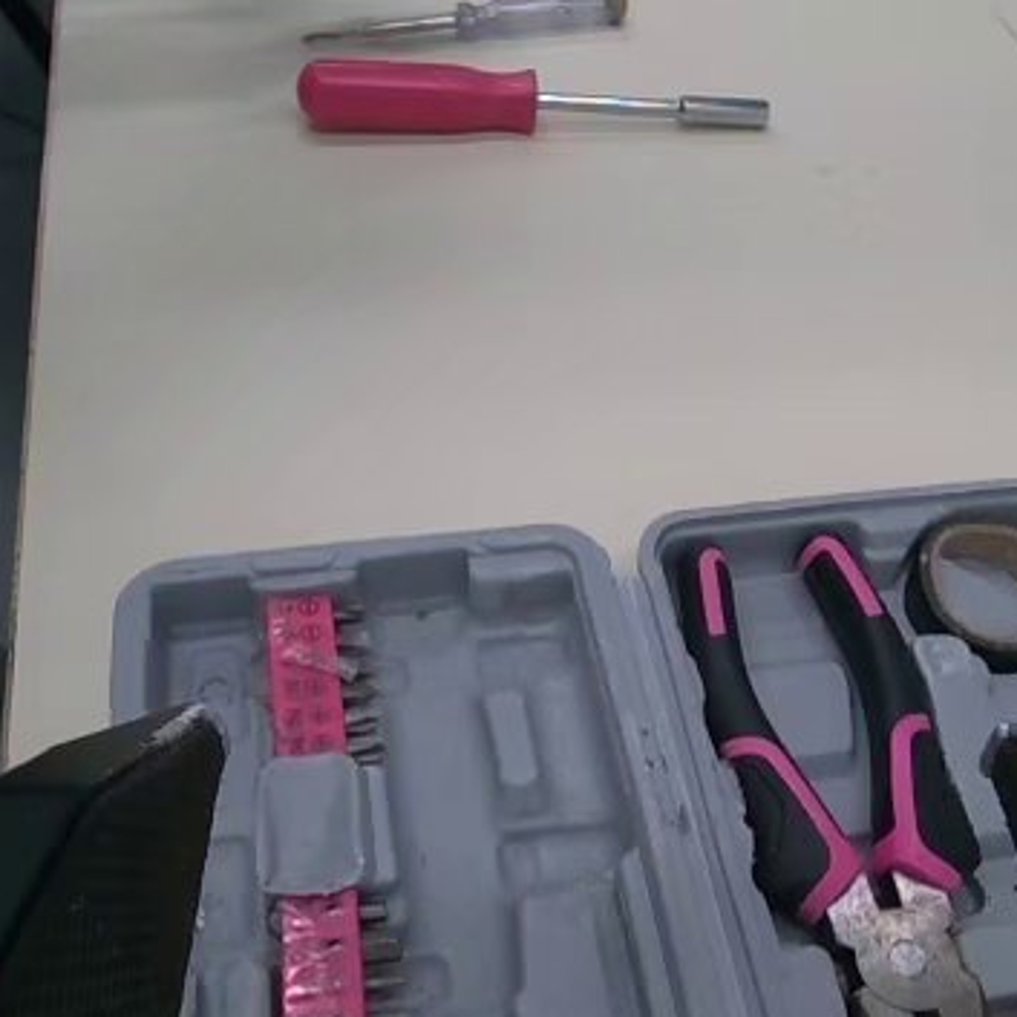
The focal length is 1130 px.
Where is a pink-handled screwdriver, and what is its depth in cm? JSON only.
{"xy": [344, 93], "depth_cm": 40.0}
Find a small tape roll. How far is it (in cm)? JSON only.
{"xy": [998, 545], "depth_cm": 29.4}
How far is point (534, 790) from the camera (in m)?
0.254
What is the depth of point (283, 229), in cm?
38.5
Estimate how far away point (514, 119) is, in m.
0.412
